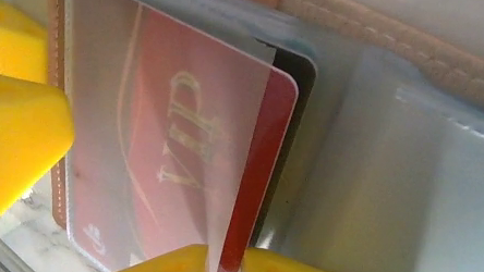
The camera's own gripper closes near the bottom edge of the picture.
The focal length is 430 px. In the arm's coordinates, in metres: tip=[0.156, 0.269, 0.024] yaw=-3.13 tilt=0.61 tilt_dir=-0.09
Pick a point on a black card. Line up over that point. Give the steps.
Black card: at (303, 83)
Spot straight below the gripper: (225, 267)
Offset right in the image: about 0.016 m
Offset up in the image: about 0.045 m
Image right, in the arm's axes = (cos(yaw), sin(yaw)) = (cos(-3.13), sin(-3.13)) = (-1.000, -0.012)
Image up, in the arm's axes = (-sin(yaw), cos(yaw)) = (0.012, -1.000)
Move = offset right * image right + offset up * image up = 0.016 * (-1.000, -0.012) + 0.045 * (0.012, -1.000) = (-0.015, -0.045) m
Target = tip + move = (0.156, 0.269) + (-0.015, -0.045) = (0.141, 0.224) m
Distance to move = sqrt((-0.015)^2 + (-0.045)^2) = 0.047 m
Lined up to begin with (within 0.02 m)? 0.047 >= 0.02, so no
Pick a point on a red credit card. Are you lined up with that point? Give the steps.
Red credit card: at (168, 153)
Spot straight below the gripper: (225, 267)
Offset right in the image: about -0.014 m
Offset up in the image: about 0.024 m
Image right, in the arm's axes = (cos(yaw), sin(yaw)) = (cos(-3.13), sin(-3.13)) = (-1.000, -0.012)
Image up, in the arm's axes = (-sin(yaw), cos(yaw)) = (0.012, -1.000)
Move = offset right * image right + offset up * image up = -0.014 * (-1.000, -0.012) + 0.024 * (0.012, -1.000) = (0.014, -0.024) m
Target = tip + move = (0.156, 0.269) + (0.014, -0.024) = (0.170, 0.245) m
Distance to move = sqrt(0.014^2 + (-0.024)^2) = 0.028 m
Lined up (within 0.02 m)? 0.028 >= 0.02, so no
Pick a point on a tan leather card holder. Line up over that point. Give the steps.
Tan leather card holder: at (364, 28)
Spot straight below the gripper: (225, 267)
Offset right in the image: about 0.022 m
Offset up in the image: about 0.053 m
Image right, in the arm's axes = (cos(yaw), sin(yaw)) = (cos(-3.13), sin(-3.13)) = (-1.000, -0.012)
Image up, in the arm's axes = (-sin(yaw), cos(yaw)) = (0.012, -1.000)
Move = offset right * image right + offset up * image up = 0.022 * (-1.000, -0.012) + 0.053 * (0.012, -1.000) = (-0.021, -0.053) m
Target = tip + move = (0.156, 0.269) + (-0.021, -0.053) = (0.135, 0.216) m
Distance to move = sqrt((-0.021)^2 + (-0.053)^2) = 0.057 m
Lined up to begin with (within 0.02 m)? 0.057 >= 0.02, so no
